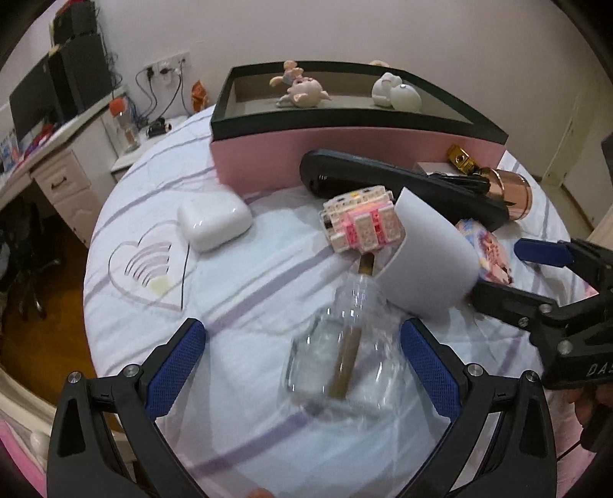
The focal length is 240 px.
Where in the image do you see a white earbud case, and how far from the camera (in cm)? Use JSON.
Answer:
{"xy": [213, 220], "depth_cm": 12.9}

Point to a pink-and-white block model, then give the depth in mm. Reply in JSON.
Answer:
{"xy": [362, 222], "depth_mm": 110}

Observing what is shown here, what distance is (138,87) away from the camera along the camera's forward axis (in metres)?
0.742

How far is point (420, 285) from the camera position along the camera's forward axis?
0.098 meters

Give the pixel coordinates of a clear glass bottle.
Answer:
(345,360)

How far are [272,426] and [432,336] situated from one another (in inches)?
3.10

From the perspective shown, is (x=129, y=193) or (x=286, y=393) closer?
(x=286, y=393)

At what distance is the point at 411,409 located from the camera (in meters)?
0.082

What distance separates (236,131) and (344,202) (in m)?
0.079

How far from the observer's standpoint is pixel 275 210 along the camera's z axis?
154 millimetres

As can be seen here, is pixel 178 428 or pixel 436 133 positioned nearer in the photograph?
pixel 178 428

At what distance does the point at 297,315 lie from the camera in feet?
0.366

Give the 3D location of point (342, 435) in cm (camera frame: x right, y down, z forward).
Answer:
(1.8, 7.8, 7.7)

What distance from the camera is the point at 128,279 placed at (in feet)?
0.391

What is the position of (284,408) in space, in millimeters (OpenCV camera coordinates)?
(-7, 67, 85)

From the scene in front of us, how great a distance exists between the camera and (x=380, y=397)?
87 millimetres

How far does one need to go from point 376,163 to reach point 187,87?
1189 mm

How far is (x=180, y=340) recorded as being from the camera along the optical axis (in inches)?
3.31

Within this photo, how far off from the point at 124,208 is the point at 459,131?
292 mm

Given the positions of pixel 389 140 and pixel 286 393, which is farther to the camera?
pixel 389 140
